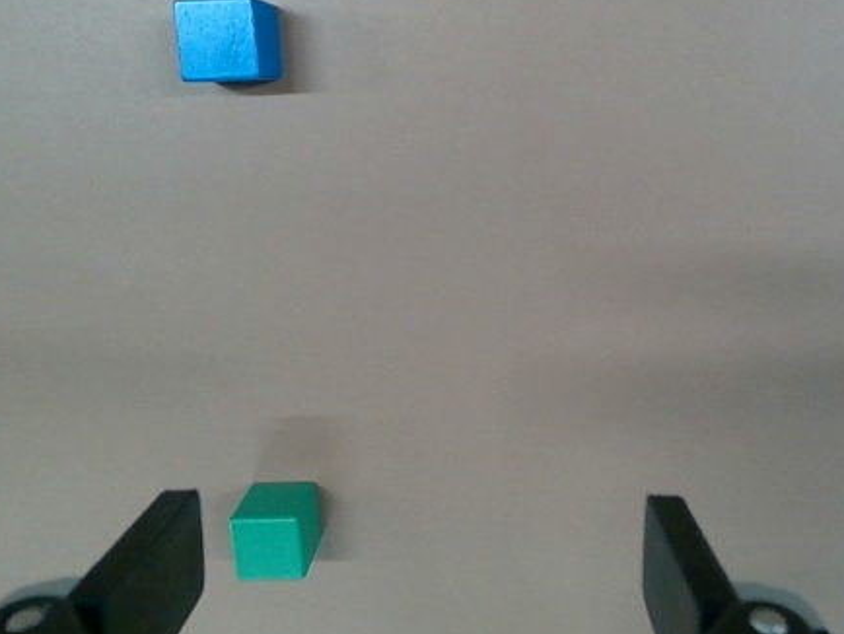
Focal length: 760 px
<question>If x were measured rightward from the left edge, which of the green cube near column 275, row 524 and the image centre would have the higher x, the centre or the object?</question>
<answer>the centre</answer>
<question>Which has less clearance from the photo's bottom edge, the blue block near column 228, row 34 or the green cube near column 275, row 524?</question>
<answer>the green cube</answer>
